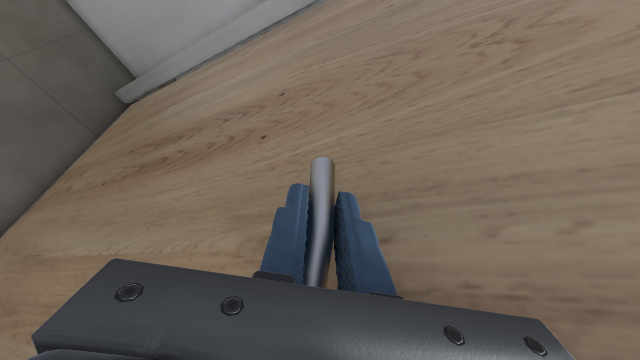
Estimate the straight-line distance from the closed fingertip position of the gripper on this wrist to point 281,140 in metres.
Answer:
0.186

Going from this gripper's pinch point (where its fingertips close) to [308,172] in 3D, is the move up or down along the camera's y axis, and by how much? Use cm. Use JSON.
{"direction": "up", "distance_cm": 2.1}

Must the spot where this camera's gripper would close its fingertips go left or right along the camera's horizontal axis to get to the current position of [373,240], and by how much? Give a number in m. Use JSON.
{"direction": "right", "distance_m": 0.023}

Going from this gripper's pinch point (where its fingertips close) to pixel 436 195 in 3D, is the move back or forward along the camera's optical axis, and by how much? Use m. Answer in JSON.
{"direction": "forward", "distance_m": 0.027}

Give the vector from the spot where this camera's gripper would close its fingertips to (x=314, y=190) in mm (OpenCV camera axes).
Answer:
(-3, -7, -6)

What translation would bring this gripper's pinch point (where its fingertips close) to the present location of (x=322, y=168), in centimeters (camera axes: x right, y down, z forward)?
(0.1, -2.0, 0.6)

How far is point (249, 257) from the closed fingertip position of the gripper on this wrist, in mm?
110

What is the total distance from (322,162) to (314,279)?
0.245 ft

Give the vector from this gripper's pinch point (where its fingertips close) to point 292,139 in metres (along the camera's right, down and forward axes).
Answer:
(-0.034, -0.062, 0.158)

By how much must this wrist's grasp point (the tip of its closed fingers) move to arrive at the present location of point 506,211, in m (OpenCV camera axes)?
(0.110, 0.005, 0.000)

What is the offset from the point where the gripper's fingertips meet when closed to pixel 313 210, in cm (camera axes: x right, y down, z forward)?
(-0.4, 0.3, -1.7)

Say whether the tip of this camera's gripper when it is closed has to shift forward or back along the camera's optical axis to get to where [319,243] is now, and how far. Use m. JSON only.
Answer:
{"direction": "back", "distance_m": 0.031}

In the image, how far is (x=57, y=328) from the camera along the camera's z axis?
0.144 feet

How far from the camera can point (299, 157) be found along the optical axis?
281 mm

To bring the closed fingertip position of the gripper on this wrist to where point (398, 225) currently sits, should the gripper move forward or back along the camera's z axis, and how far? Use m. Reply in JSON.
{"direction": "forward", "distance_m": 0.027}

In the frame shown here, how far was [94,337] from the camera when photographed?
0.044m

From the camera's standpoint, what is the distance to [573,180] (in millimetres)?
146

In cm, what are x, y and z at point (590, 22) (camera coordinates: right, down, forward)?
(22.1, -12.9, 21.0)
